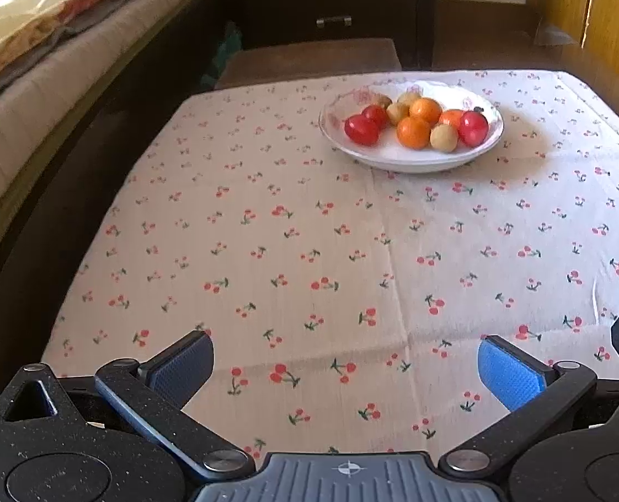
Q1. Point (503, 177) is it farther from camera than point (187, 388)? Reply YES or NO.
A1. YES

Q2. closer one? point (503, 423) / point (114, 217)
Reply in plain English.
A2. Pretty sure it's point (503, 423).

Q3. quick q: point (432, 410) farther from cam than point (602, 253)? Reply YES or NO.
A3. NO

Q4. Looking at this photo, what's the depth of point (393, 81)? Reply in plain English.
A4. Point (393, 81) sits about 449 mm away.

Q5. Report the point-to-point distance between point (503, 177) and point (187, 388). Reply in plain English.
A5. It comes to 336 mm.

Q6. I need the actual distance from point (393, 81) to point (602, 253), not the on-screen one. Reply in plain English.
A6. Straight line: 303 mm.

Q7. How far apart, point to point, are point (432, 410) and point (114, 217)? Reply in plain English.
A7. 326 mm

